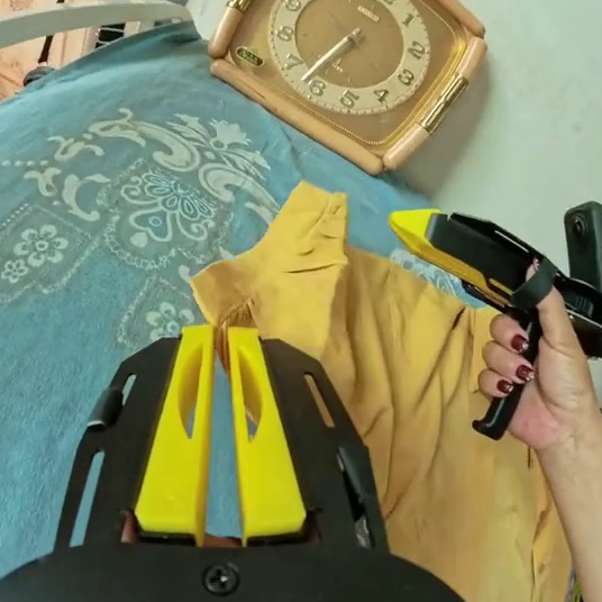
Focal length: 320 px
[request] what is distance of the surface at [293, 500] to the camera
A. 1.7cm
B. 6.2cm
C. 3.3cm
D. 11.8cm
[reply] B.
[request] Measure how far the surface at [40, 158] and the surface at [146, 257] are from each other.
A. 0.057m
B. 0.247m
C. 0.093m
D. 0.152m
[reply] D.
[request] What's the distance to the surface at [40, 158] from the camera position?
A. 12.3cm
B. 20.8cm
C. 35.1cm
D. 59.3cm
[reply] B.
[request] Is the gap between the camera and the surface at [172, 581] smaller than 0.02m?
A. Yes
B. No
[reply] B.
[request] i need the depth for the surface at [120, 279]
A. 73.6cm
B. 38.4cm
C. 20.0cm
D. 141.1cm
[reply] C.
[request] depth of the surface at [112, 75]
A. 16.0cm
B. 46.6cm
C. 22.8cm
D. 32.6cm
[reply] D.
